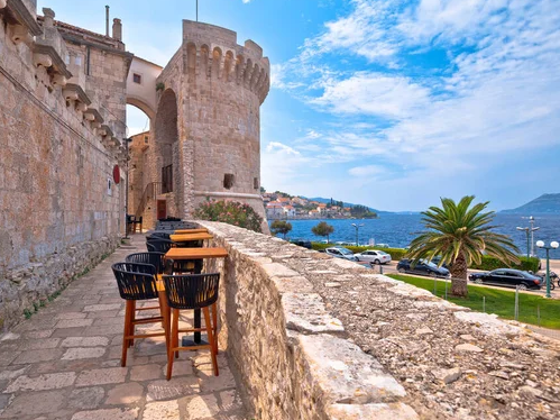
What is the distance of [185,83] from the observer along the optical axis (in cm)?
1876

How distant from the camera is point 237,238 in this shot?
4524 millimetres

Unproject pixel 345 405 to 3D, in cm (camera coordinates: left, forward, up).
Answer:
(-20, 103, -60)

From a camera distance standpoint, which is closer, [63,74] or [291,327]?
[291,327]

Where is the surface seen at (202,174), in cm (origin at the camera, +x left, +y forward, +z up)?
(474, 1948, 216)

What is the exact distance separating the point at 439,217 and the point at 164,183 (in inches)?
682

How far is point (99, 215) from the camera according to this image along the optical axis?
360 inches

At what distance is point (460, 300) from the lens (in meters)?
15.1

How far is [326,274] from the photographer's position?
278 cm

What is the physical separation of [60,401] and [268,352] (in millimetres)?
1833

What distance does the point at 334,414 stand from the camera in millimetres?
995

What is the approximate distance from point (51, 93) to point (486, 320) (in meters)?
6.70

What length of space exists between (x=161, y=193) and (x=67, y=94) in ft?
56.5

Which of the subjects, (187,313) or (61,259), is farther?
(61,259)

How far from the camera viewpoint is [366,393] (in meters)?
1.10

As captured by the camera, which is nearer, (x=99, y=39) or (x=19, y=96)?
(x=19, y=96)

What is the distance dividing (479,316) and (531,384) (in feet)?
2.26

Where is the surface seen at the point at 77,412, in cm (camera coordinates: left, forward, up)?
(151, 235, -151)

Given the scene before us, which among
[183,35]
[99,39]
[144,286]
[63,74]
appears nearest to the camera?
[144,286]

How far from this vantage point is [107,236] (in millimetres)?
10060

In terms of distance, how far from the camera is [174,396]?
2630 millimetres

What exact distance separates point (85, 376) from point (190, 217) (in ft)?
53.0

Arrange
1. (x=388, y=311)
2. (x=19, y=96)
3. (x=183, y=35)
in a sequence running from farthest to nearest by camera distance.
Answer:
(x=183, y=35), (x=19, y=96), (x=388, y=311)
